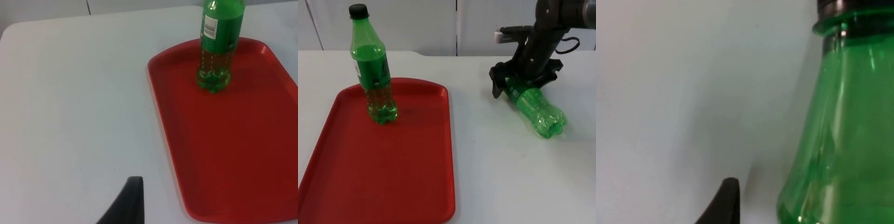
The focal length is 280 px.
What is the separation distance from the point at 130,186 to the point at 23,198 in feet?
1.220

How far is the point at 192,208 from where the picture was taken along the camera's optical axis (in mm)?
392

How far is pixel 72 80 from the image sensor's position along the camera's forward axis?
575 mm

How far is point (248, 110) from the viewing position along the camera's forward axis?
507 millimetres

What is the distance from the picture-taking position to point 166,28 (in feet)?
2.231

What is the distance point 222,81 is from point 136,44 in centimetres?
22.4

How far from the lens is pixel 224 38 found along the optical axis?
0.439 meters

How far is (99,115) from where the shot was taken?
51.3 cm

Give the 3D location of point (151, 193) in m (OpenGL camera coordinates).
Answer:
(0.001, -0.111, -0.415)

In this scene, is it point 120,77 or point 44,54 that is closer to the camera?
point 120,77

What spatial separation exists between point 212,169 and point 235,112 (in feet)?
0.411

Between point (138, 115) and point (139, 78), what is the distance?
98mm

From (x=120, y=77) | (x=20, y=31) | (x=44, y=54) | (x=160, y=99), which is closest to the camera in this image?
(x=160, y=99)

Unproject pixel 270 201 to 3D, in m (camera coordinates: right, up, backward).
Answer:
(0.166, -0.117, -0.400)

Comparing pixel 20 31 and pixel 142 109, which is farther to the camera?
pixel 20 31

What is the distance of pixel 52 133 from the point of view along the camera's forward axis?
1.615ft

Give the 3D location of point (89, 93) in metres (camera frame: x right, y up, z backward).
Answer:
(-0.118, 0.045, -0.550)

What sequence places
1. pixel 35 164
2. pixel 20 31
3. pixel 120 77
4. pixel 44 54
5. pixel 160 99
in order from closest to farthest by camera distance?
pixel 35 164 → pixel 160 99 → pixel 120 77 → pixel 44 54 → pixel 20 31

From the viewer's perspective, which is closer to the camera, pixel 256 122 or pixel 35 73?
pixel 256 122

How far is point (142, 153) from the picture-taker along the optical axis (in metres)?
0.459

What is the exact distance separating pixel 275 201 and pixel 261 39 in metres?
0.381

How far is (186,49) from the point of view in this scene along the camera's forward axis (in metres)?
0.585

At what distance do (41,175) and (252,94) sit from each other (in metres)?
0.390
